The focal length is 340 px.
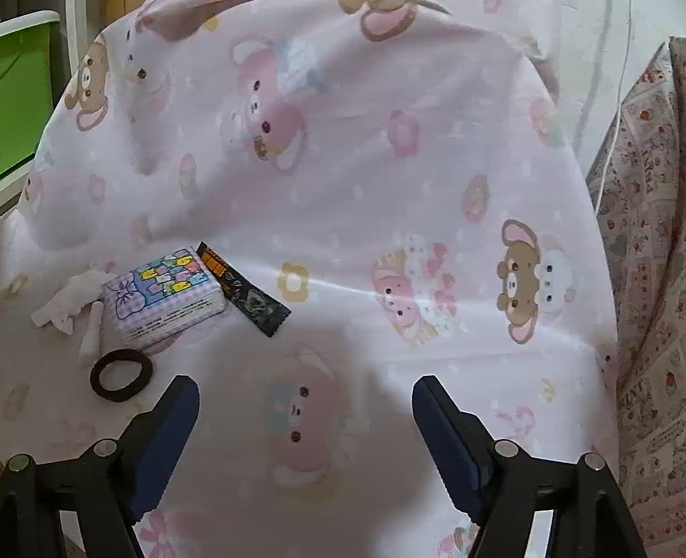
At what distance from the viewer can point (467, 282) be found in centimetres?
23.3

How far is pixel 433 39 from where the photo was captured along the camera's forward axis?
0.138m

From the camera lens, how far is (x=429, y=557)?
116mm

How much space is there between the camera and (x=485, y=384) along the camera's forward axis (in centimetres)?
19.8

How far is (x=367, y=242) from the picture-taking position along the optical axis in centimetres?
22.2

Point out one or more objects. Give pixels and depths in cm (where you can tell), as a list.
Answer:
- black hair tie (123,367)
- tissue (67,299): 18.8 cm
- red-printed quilt (678,250)
- white cable (628,31)

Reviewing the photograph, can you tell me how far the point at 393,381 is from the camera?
0.634 feet

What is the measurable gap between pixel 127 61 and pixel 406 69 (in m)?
0.185

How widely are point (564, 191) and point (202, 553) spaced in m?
0.298

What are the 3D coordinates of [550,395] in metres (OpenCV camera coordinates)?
(0.149, 0.079, 0.193)

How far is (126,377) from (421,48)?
0.251 metres

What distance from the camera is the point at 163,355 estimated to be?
18.3 centimetres

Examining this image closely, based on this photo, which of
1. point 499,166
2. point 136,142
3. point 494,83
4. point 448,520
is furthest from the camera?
point 136,142

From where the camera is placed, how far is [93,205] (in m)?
0.234

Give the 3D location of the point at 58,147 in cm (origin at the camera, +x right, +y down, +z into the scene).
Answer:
(-23.5, -11.6, 19.0)

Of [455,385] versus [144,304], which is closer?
[144,304]

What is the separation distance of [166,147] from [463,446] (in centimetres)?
25.7

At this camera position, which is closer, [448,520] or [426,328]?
[448,520]
